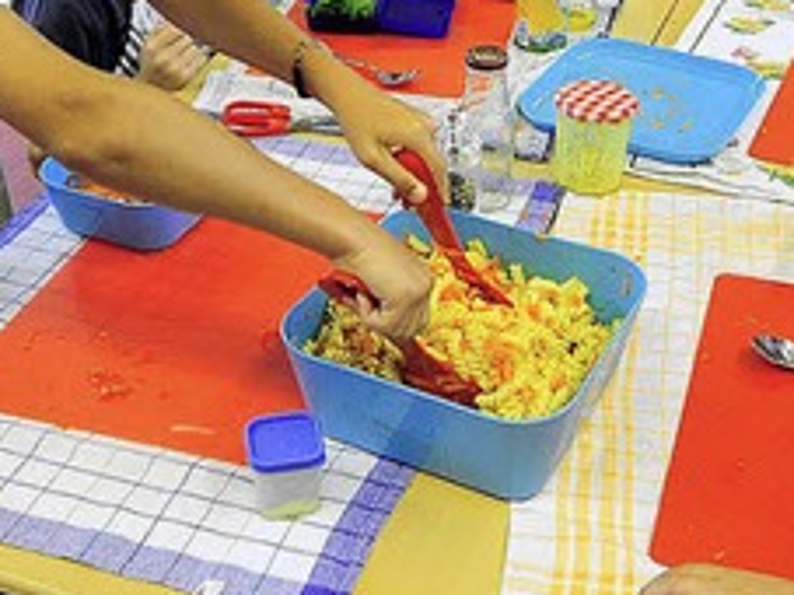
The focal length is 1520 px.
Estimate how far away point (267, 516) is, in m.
1.045
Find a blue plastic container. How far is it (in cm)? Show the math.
Position in the image: (452, 421)
Edge pixels: (327, 432), (641, 302)
Span in the image = sqrt((641 - 327)^2 + (432 - 302)^2) = 340 px
Physical span ≈ 23.9 cm
Depth = focal length * physical span / span in the image = 1520 * 23.9 / 340 = 106.8 cm
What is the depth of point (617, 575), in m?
1.013
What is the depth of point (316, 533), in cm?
103.4
